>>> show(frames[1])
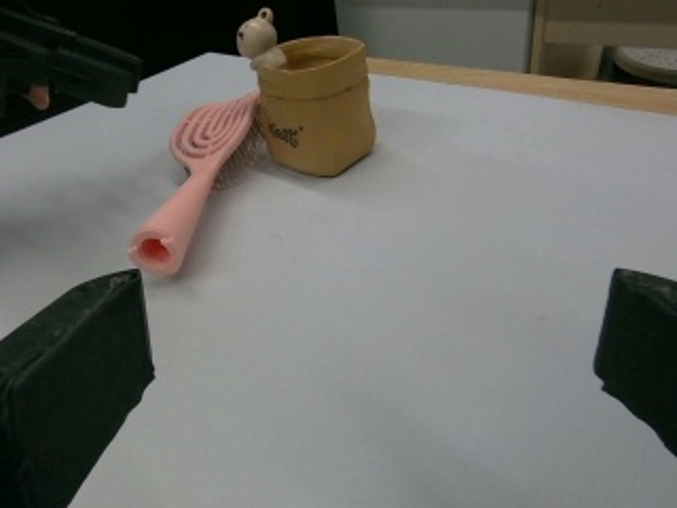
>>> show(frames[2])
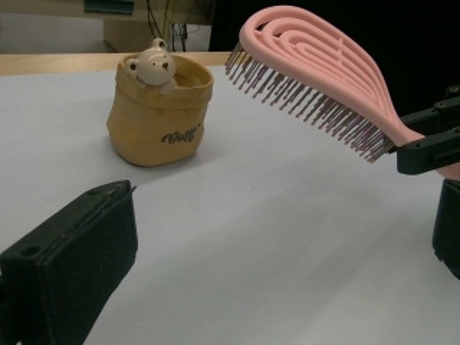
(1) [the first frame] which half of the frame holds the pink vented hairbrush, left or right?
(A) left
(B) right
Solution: A
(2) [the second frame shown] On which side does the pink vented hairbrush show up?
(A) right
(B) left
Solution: A
